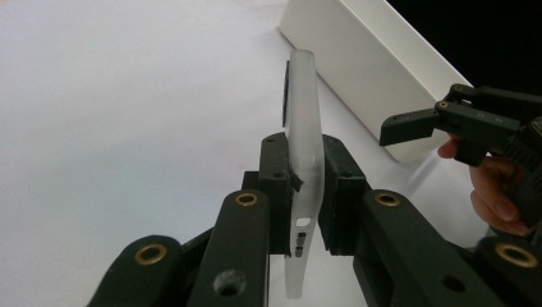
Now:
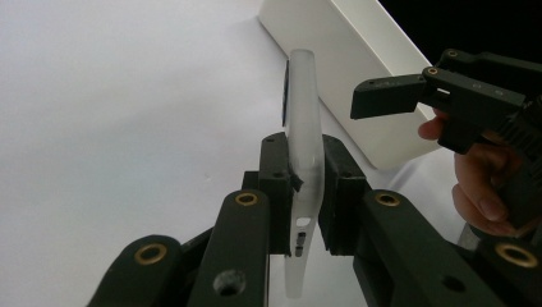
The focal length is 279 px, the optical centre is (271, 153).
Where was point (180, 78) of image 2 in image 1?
[213, 84]
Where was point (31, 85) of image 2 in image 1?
[93, 93]
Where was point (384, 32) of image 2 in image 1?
[397, 34]
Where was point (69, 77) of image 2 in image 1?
[122, 86]
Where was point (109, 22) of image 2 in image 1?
[151, 39]
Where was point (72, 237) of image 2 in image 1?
[131, 218]
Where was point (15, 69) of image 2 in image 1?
[81, 81]
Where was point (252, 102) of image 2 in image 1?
[277, 104]
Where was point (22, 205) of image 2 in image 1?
[91, 191]
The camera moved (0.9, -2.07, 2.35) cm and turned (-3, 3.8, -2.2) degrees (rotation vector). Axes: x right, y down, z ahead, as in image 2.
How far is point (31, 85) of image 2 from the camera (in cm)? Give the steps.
Match in image 1: (93, 93)
Lens distortion: small
Corrected for the turn = (93, 93) rotated by (3, -3.8, 2.2) degrees = (66, 67)
Disparity in x = 66 - 31 = 35 px
Pixels from centre = 66 - 271 = -205 px
Depth = (focal length * move right - pixels from centre * move ahead) / disparity = (279 * 0.9 - (-205) * 2.35) / 35 = (251.1 - (-481.75)) / 35 = 732.85 / 35 = 20.9 cm
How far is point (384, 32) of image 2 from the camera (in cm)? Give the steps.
Match in image 1: (397, 34)
Lens distortion: small
Corrected for the turn = (397, 34) rotated by (3, -3.8, 2.2) degrees = (383, 25)
Disparity in y = 25 - 32 = -7 px, too small to triangulate
Estimated depth ~ 34.9 cm
